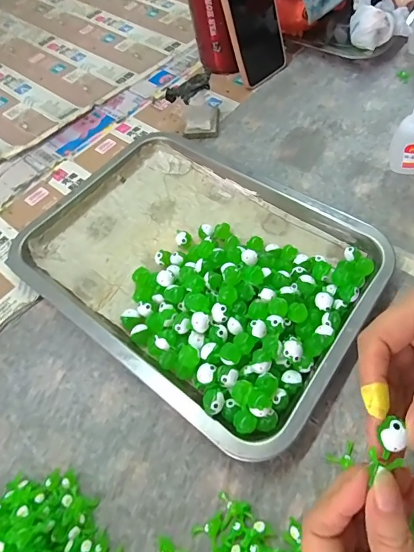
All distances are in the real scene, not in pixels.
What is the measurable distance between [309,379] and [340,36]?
0.46m

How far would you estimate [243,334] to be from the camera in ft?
1.06

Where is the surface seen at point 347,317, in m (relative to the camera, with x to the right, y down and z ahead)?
(0.113, 0.032, 0.330)

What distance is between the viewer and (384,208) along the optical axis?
1.260ft

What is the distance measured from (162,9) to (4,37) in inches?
10.14

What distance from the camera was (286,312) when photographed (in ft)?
1.08

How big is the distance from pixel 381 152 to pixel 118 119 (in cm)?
32.9

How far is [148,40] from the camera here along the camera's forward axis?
1.990 feet

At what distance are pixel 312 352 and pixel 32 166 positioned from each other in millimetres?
382

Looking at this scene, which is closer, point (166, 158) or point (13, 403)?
point (13, 403)

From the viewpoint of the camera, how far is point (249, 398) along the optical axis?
0.31m

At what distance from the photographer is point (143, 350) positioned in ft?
1.17

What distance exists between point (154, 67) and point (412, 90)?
0.36 metres

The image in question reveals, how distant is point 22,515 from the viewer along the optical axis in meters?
0.31

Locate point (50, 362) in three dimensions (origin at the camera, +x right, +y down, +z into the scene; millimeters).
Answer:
(-123, 66, 375)

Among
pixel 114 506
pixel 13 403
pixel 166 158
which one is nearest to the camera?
pixel 114 506

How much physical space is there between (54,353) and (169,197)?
178 millimetres

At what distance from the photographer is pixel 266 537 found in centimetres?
28.5

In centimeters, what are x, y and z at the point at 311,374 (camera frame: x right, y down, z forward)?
(7.9, 7.1, 31.8)

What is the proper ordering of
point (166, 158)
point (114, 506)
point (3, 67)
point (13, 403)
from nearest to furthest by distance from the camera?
point (114, 506), point (13, 403), point (166, 158), point (3, 67)

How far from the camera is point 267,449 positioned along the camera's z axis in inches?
11.47

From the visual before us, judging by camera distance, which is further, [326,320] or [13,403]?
[13,403]

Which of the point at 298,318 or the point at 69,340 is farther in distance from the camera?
the point at 69,340
